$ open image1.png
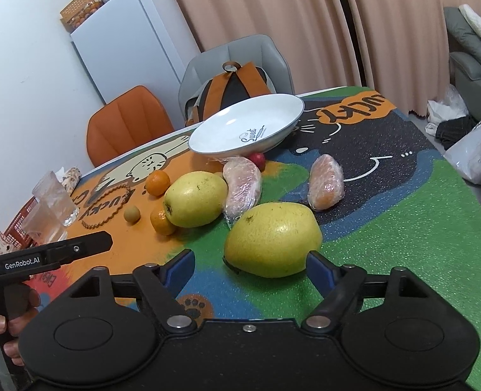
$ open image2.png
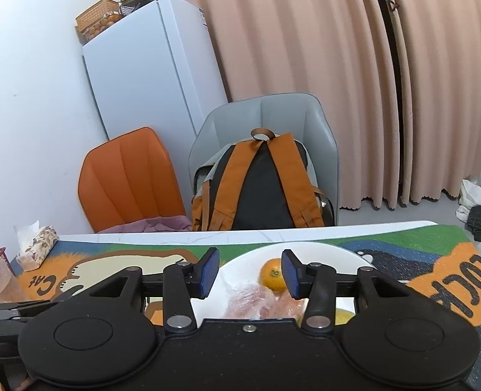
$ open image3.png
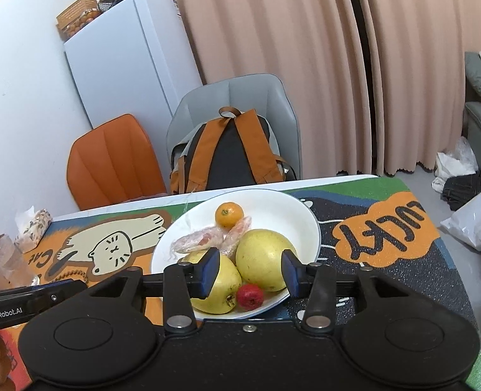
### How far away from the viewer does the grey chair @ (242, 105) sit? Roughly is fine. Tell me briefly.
The camera depth at the grey chair @ (242, 105) is 73cm.

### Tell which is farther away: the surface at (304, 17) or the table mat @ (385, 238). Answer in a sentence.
Of the surface at (304, 17) and the table mat @ (385, 238), the one with the larger depth is the surface at (304, 17).

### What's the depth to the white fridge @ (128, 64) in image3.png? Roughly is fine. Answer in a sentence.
The white fridge @ (128, 64) in image3.png is at a depth of 86cm.

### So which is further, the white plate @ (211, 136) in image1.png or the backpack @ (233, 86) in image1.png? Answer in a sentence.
Checking the white plate @ (211, 136) in image1.png against the backpack @ (233, 86) in image1.png, the farther from the camera turns out to be the backpack.

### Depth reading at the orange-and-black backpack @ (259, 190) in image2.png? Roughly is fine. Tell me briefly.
The depth of the orange-and-black backpack @ (259, 190) in image2.png is 58cm.

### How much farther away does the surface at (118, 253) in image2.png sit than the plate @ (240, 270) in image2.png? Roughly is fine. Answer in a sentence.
The surface at (118, 253) in image2.png is more remote from the camera than the plate @ (240, 270) in image2.png by 15cm.

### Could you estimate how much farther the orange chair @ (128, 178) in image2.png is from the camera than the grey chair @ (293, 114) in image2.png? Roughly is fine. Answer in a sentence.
Taking the grey chair @ (293, 114) in image2.png as the reference, the orange chair @ (128, 178) in image2.png is farther away by 33cm.

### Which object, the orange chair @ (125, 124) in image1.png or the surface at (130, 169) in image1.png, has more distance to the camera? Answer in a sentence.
Of the orange chair @ (125, 124) in image1.png and the surface at (130, 169) in image1.png, the one sitting further away is the orange chair @ (125, 124) in image1.png.

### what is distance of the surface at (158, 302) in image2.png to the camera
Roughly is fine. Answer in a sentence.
The surface at (158, 302) in image2.png lies at roughly 28cm from the camera.

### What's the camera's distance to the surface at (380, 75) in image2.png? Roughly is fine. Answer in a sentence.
The camera sees the surface at (380, 75) in image2.png at a depth of 100cm.

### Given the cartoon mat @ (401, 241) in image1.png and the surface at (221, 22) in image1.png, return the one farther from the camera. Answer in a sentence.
Of the cartoon mat @ (401, 241) in image1.png and the surface at (221, 22) in image1.png, the one farther from the camera is the surface at (221, 22) in image1.png.

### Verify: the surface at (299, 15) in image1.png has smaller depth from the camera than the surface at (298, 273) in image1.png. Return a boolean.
false

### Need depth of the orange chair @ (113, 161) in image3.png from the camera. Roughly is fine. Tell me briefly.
The orange chair @ (113, 161) in image3.png sits 100cm from the camera.

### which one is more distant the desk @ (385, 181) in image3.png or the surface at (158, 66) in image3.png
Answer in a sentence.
Seen from the camera, of the desk @ (385, 181) in image3.png and the surface at (158, 66) in image3.png the further one is the surface at (158, 66) in image3.png.

